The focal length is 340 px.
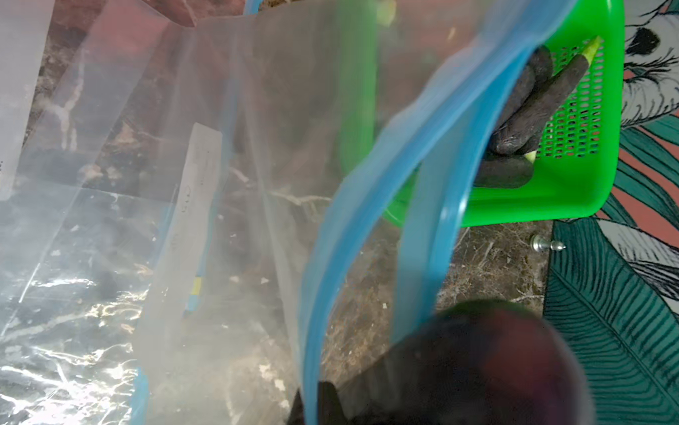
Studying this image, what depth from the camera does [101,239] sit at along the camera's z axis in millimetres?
241

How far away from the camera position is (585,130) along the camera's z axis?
0.450m

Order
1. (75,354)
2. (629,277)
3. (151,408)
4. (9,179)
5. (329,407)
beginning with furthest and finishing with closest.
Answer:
1. (629,277)
2. (151,408)
3. (75,354)
4. (9,179)
5. (329,407)

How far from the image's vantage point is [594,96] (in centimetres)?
44.3

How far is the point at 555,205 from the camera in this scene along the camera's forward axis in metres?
0.390

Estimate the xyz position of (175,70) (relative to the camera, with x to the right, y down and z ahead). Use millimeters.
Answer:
(-132, -107, 260)

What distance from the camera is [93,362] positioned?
0.243m

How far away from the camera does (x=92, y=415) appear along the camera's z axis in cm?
24.5

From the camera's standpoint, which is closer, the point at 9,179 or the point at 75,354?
the point at 9,179

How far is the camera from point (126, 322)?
253 mm

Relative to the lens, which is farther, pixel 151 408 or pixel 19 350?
pixel 151 408

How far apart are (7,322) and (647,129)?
2.585 ft

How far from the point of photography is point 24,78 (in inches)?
8.35

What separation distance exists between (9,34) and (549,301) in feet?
2.518

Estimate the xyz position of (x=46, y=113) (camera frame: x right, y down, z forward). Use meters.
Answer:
(-0.205, -0.065, 0.219)

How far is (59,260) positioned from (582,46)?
1.973ft

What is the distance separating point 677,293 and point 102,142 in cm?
70.2

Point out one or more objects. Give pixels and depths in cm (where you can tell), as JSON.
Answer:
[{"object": "flat bags", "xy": [52, 387], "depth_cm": 23.1}, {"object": "zip-top bag", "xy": [260, 126]}]
